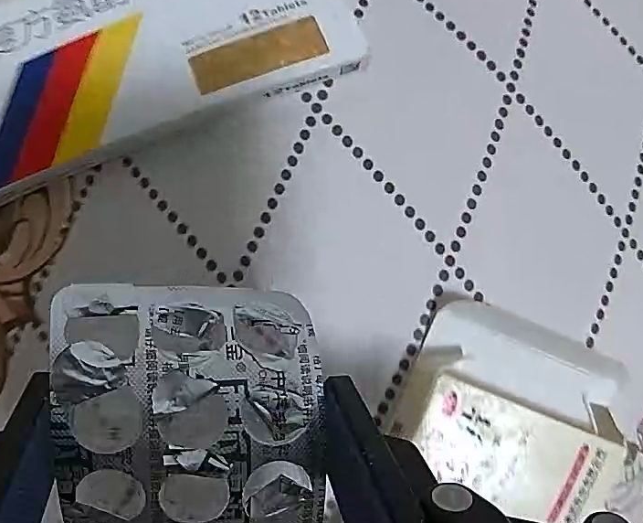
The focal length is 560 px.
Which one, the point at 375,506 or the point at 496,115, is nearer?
the point at 375,506

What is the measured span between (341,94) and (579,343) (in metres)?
0.12

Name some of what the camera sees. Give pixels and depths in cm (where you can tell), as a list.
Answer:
- empty silver blister pack (184, 427)
- round table (513, 98): 18.9 cm
- cream box (514, 449): 16.1 cm

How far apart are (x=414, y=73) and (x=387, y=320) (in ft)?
0.28

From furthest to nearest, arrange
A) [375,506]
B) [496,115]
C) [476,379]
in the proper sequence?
[496,115] > [476,379] > [375,506]

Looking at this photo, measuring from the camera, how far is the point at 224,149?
181 millimetres

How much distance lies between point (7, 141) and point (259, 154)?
8.6 cm

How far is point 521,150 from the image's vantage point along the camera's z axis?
0.19 metres

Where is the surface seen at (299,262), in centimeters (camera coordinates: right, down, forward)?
(-0.7, 0.0, 17.9)

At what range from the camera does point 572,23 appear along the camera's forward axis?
0.634 feet

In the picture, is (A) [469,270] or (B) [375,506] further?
(A) [469,270]

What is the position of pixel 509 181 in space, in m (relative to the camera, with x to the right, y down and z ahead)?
(0.065, -0.026, 0.185)

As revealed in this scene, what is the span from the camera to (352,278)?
0.18 m

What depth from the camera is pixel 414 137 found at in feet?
0.61

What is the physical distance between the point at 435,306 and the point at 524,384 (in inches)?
1.52

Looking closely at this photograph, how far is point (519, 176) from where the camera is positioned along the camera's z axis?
0.608ft

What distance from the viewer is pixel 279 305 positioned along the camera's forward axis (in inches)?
4.94

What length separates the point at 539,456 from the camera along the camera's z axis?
161 mm
